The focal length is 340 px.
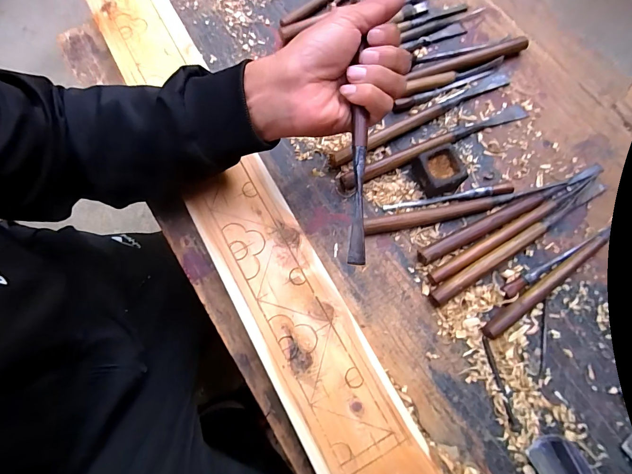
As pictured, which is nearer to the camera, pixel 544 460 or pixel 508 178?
pixel 544 460

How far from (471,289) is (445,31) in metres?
0.354

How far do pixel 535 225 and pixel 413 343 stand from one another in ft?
0.626

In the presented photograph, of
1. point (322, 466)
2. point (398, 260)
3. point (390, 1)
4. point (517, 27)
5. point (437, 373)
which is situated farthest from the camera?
point (517, 27)

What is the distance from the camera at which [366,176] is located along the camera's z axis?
401mm

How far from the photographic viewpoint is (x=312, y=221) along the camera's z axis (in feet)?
1.309

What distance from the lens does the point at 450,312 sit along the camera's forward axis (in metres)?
0.366

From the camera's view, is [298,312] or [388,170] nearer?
[298,312]

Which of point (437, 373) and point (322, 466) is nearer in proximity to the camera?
point (322, 466)

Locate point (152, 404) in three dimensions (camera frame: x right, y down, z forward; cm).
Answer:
(-18.8, 19.3, 39.4)

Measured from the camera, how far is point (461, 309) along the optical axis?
14.43 inches

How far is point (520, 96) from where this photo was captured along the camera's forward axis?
44.3 centimetres

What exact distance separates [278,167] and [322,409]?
27.2cm

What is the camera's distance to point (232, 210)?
37.3cm

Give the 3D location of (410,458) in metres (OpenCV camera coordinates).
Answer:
(0.084, 0.197, 0.305)

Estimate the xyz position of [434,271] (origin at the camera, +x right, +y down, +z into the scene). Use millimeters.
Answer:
(128, 37, 372)

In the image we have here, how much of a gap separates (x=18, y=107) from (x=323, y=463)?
1.260 ft

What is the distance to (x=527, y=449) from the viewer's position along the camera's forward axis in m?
0.328

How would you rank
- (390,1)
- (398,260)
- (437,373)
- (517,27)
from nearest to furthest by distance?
(390,1)
(437,373)
(398,260)
(517,27)

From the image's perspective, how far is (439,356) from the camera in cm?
35.5

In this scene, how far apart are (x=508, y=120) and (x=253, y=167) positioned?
32.4cm

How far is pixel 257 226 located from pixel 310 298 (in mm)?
96

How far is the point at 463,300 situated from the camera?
14.49 inches
